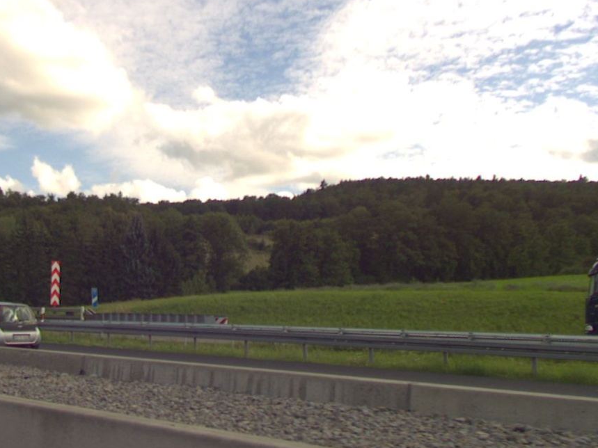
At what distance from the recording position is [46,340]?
16.4 meters

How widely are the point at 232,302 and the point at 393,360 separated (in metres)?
34.4

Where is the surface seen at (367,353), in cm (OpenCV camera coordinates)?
(210, 402, 2275)

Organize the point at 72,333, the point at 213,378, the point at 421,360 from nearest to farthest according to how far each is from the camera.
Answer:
the point at 213,378, the point at 72,333, the point at 421,360

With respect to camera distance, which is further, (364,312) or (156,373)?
(364,312)

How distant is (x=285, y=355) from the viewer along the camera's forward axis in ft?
69.9

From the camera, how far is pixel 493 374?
17.5m

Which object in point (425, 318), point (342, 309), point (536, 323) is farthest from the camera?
point (342, 309)

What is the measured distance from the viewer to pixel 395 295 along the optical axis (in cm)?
5121

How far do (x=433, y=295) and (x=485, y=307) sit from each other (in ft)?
15.1

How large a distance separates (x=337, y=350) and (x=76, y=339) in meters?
9.27

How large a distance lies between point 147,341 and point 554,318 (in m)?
26.3

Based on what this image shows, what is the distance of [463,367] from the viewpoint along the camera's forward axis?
17.8 meters

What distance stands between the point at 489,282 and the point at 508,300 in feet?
48.5

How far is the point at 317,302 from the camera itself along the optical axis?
167ft

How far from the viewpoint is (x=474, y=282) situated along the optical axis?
6343 centimetres

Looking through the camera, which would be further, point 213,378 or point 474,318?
point 474,318

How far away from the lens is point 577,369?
19052 mm

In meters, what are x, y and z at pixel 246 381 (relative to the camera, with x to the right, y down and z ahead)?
(-1.03, 3.01, 13.59)

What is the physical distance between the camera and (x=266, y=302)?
53.0 m

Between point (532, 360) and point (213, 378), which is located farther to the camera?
point (532, 360)

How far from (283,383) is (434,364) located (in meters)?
5.91

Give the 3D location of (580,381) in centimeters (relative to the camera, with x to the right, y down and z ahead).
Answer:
(598, 337, 1653)
